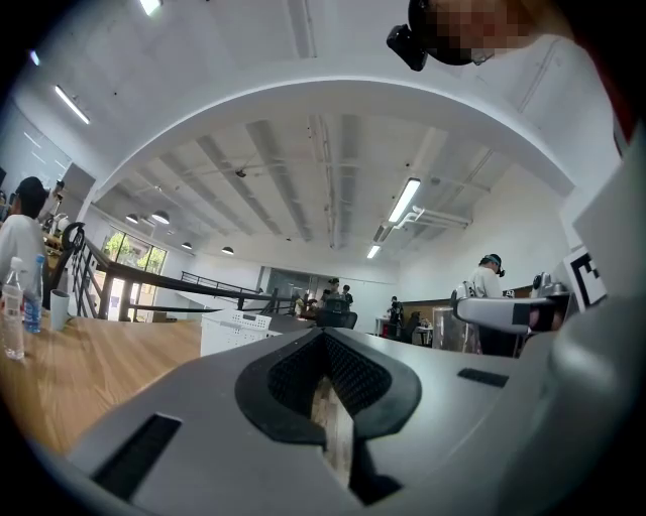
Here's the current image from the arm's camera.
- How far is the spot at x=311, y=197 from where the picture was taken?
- About 3.83 meters.
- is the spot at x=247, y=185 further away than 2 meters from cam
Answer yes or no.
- Yes.
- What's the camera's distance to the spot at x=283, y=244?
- About 6.43 meters.
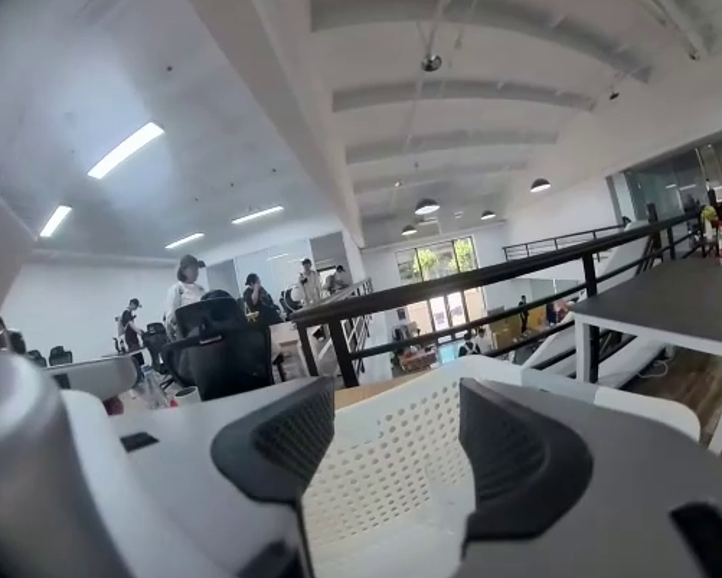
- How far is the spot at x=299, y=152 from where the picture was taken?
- About 1.51 meters.
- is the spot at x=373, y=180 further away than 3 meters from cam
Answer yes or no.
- Yes.
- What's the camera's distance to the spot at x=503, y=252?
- About 6.36 meters.
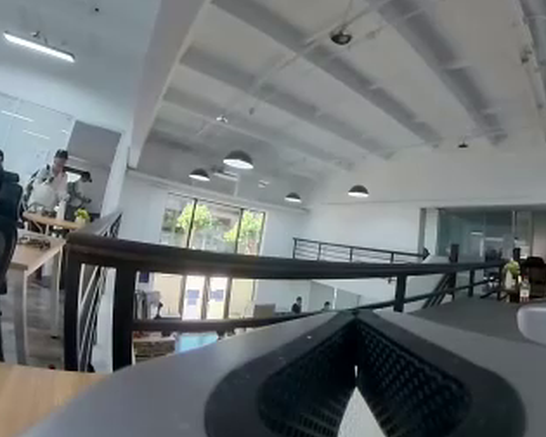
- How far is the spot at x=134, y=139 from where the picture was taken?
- About 4.18 meters.
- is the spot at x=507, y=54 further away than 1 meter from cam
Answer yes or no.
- Yes.
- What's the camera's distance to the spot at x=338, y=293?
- About 7.38 meters.
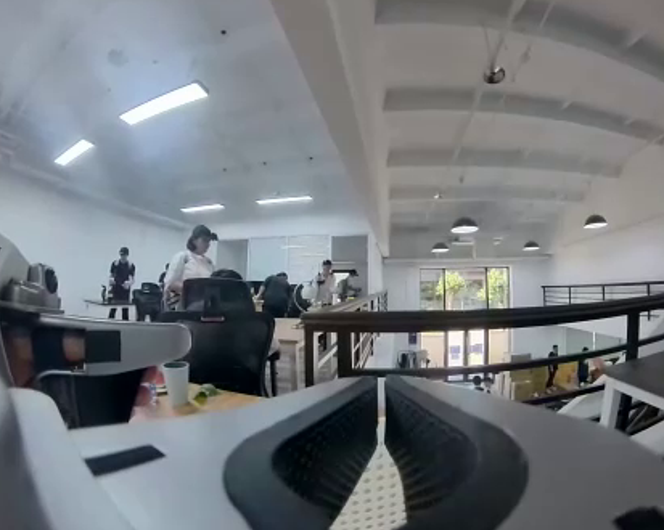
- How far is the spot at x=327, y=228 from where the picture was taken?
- About 5.82 meters.
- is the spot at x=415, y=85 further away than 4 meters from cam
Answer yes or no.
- No.
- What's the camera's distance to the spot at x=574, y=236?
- About 4.33 meters.
